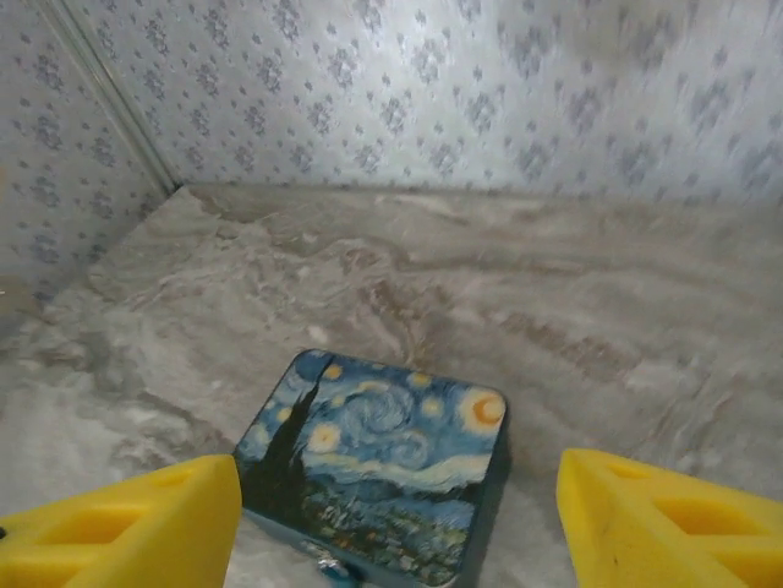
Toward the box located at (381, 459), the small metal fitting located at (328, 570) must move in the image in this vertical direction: up.
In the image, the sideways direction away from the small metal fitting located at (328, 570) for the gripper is right.
